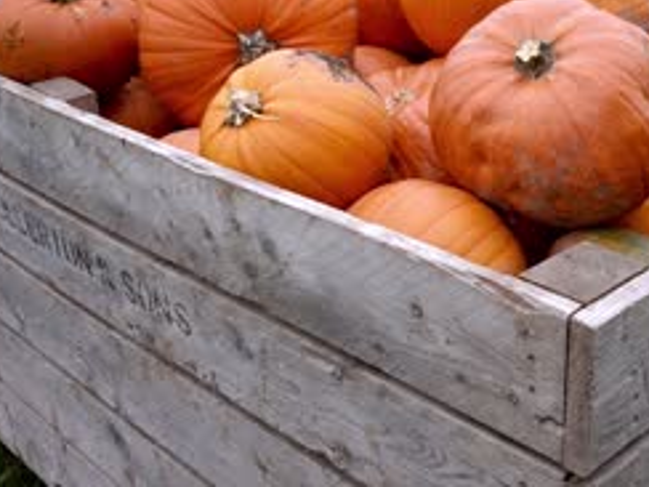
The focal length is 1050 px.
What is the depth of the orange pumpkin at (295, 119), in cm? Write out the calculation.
Edges: (208, 103), (390, 168)
Physical size: about 30.1 cm
Size in pixels = sqrt((390 - 208)^2 + (168 - 103)^2) = 193 px
Depth = focal length * physical size / size in pixels = 1050 * 30.1 / 193 = 163.8 cm
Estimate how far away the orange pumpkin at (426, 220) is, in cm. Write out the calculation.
Edges: (354, 201), (526, 269)
Physical size: about 26.2 cm
Size in pixels = sqrt((526 - 354)^2 + (269 - 201)^2) = 185 px
Depth = focal length * physical size / size in pixels = 1050 * 26.2 / 185 = 148.7 cm
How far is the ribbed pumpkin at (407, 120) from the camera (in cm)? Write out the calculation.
Edges: (406, 65), (410, 177)
Physical size: about 19.1 cm
Size in pixels = sqrt((410 - 406)^2 + (177 - 65)^2) = 112 px
Depth = focal length * physical size / size in pixels = 1050 * 19.1 / 112 = 179.1 cm
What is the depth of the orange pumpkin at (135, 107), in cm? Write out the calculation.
Edges: (122, 85), (164, 135)
Physical size: about 13.1 cm
Size in pixels = sqrt((164 - 122)^2 + (135 - 85)^2) = 65 px
Depth = focal length * physical size / size in pixels = 1050 * 13.1 / 65 = 211.6 cm
